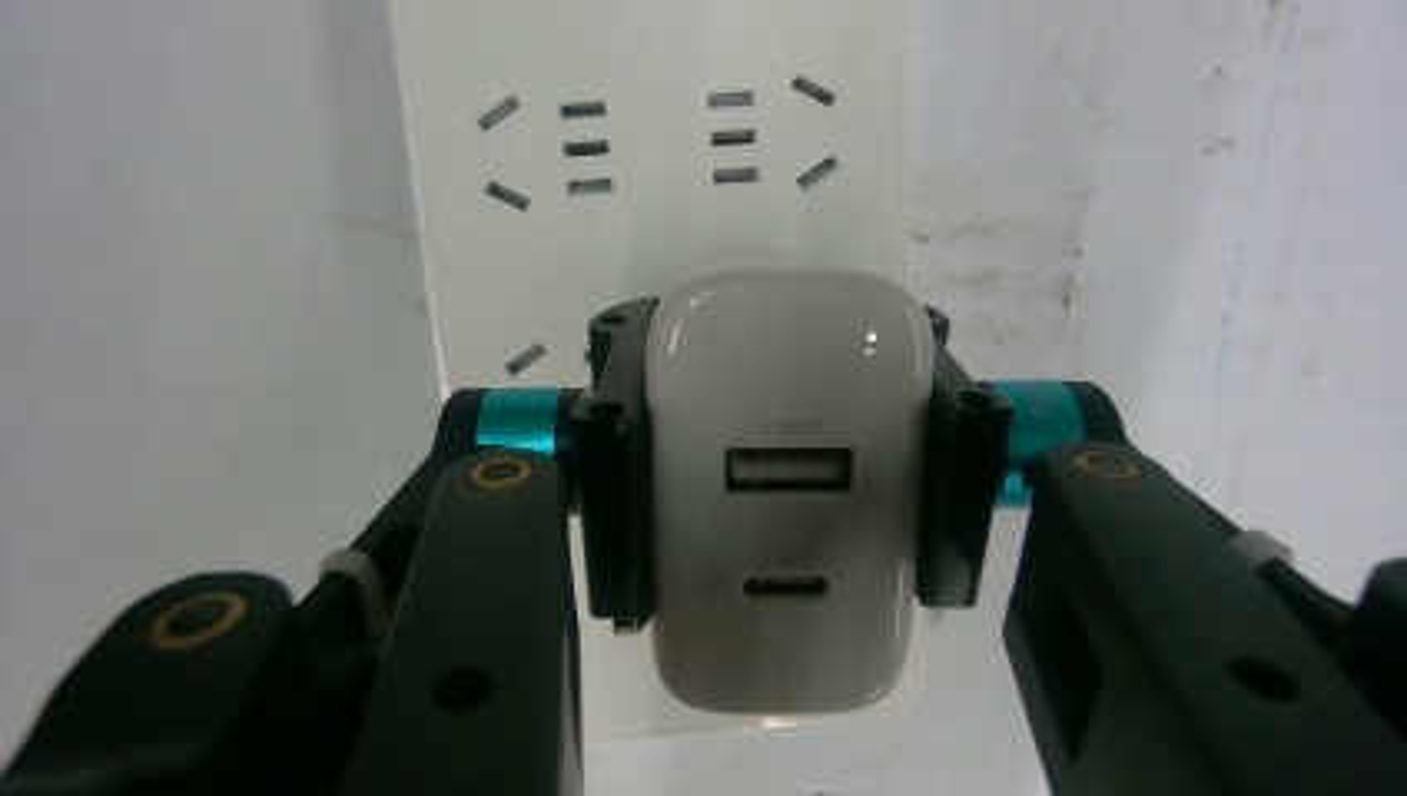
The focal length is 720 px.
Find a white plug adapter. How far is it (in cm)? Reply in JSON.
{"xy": [788, 369], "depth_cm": 8.8}
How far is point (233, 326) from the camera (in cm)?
15.2
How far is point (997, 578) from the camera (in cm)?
16.9
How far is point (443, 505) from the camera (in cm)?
7.1
